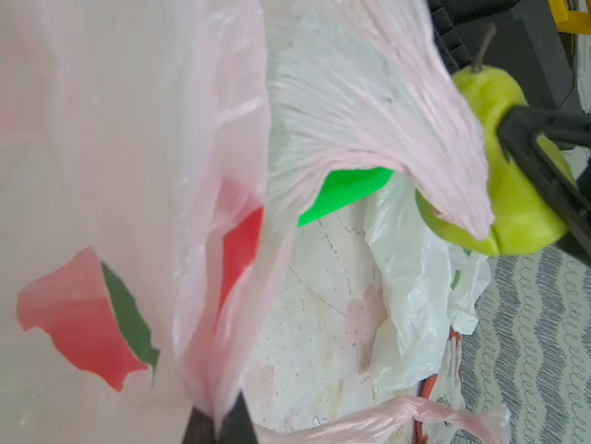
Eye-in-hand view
the surface at [299, 385] or the surface at [549, 230] in front - The surface at [549, 230].
distance camera to the surface at [371, 240] - 49.4 cm.
the surface at [415, 433] rearward offset from the surface at [508, 187] - 43.7 cm.
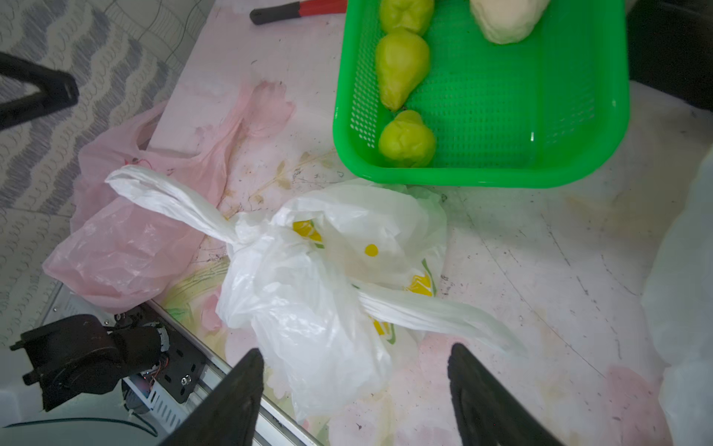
the surface at [486, 420] or the surface at [244, 285] in front - The surface at [486, 420].
distance camera to the surface at [108, 233] - 32.1 cm.
the surface at [445, 73] rearward offset from the surface at [404, 400] - 5.4 cm.
